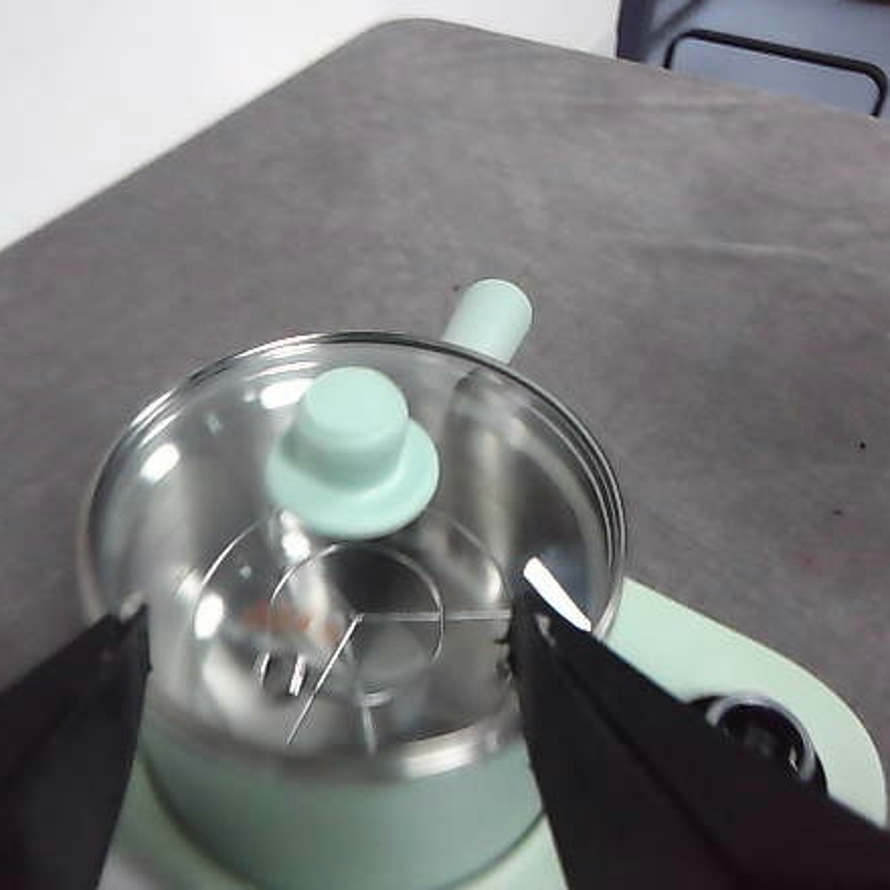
does the gripper's pointing line pass within 2 centimetres of the mint-green knob at pixel <352, 466>
Write 1 for yes and 0 for no. -> 0
Would you say the lid at pixel <322, 514> is less than 18 centimetres from the gripper's fingertips? Write 1 for yes and 0 for no. -> 1
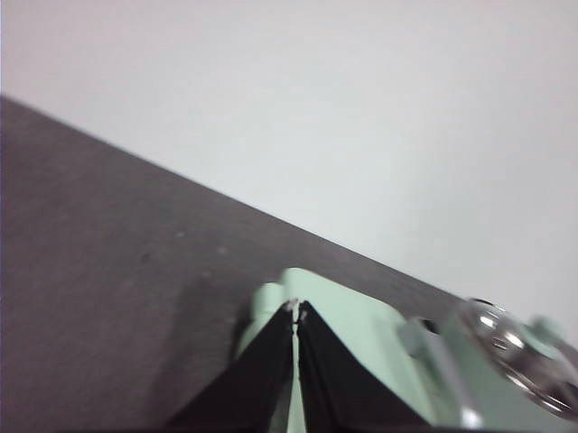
Would you say the lid is less than 80 centimetres from the gripper's fingertips? Write 1 for yes and 0 for no. -> 1
